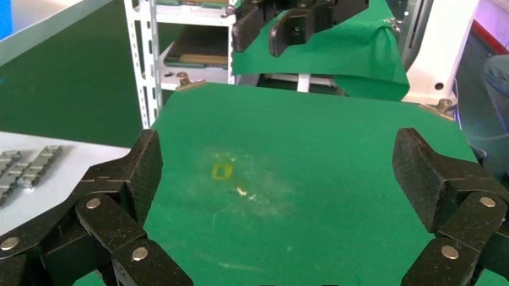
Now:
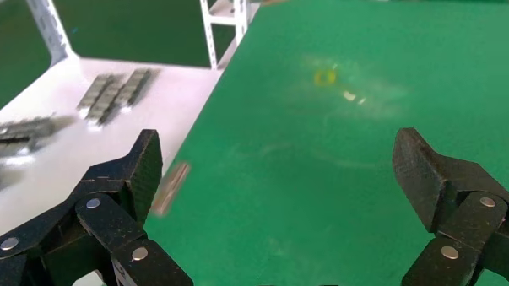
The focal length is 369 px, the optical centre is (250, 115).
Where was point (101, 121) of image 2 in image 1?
out of view
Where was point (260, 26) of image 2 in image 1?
[170, 113]
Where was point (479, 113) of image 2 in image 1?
[354, 211]
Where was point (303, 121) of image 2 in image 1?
[194, 218]
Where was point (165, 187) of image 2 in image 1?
out of view
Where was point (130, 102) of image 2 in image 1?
[34, 183]
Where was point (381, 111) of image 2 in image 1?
[268, 208]
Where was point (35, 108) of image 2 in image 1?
out of view
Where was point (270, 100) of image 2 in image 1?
[166, 195]
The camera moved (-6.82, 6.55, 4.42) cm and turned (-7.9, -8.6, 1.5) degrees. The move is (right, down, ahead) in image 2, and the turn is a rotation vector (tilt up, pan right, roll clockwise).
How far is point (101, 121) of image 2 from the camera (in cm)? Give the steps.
Match in image 1: out of view, so can't triangulate
Depth ≈ 70.8 cm
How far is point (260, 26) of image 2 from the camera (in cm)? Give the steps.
Match in image 1: (170, 113)
Lens distortion: small
Without the rotation = (170, 113) rotated by (7.9, 8.6, -1.5) degrees = (225, 64)
Shift in y = 64 - 26 = 38 px
Pixels from centre = 64 - 115 = -51 px
Depth = (focal length * move down - pixels from centre * move ahead) / shift = (369 * 6.55 - (-51) * 4.42) / 38 = (2416.95 - (-225.42)) / 38 = 2642.37 / 38 = 69.5 cm
